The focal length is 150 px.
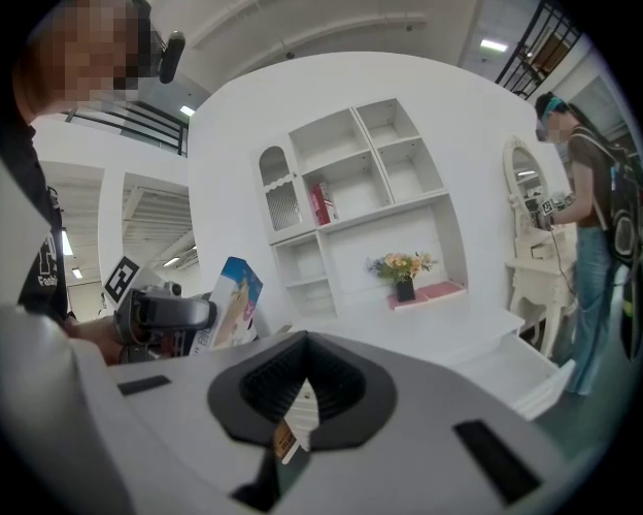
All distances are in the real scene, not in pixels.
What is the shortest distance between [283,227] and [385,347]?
0.745 metres

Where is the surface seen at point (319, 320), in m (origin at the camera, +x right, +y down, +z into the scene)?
(-0.007, 0.371, 0.879)

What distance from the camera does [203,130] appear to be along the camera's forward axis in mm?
1283

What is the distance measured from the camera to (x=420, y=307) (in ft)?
2.255

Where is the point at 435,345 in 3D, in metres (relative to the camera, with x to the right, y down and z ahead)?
(0.382, 0.289, 0.416)

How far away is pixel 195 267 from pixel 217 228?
14.270 feet

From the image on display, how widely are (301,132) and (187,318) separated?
1093 mm

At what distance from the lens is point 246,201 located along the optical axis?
1.155m

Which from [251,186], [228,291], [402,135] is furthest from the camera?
[251,186]

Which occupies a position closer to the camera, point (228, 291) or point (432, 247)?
point (228, 291)

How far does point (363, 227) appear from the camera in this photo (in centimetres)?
96.9

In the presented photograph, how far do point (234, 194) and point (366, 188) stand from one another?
1079 millimetres

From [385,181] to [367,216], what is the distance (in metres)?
0.196

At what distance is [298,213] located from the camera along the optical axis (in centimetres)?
81.4

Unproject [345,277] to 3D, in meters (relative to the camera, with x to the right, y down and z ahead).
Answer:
(0.160, 0.129, 1.018)

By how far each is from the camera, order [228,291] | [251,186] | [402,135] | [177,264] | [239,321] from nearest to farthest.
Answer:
1. [228,291]
2. [239,321]
3. [402,135]
4. [251,186]
5. [177,264]

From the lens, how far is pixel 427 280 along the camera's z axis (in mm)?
880

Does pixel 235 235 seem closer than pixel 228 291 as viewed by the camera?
No

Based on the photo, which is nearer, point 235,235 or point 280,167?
point 280,167

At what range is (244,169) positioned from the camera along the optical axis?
3.739ft

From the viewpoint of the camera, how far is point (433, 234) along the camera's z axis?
0.858 m

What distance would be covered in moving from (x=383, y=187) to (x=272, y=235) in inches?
25.53

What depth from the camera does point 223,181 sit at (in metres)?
1.219
